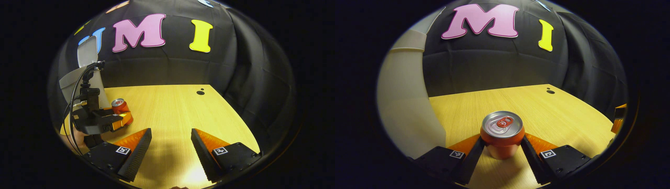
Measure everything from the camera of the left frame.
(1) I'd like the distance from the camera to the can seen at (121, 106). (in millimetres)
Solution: The can seen at (121, 106) sits about 229 mm away.
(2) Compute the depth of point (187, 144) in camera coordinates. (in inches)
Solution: It's 8.6 in away.
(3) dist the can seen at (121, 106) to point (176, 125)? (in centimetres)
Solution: It's about 20.7 cm.
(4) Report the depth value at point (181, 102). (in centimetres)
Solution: About 42.1 cm from the camera.
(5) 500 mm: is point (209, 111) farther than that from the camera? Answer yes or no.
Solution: No.
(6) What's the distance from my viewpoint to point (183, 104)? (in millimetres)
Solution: About 408 mm from the camera.
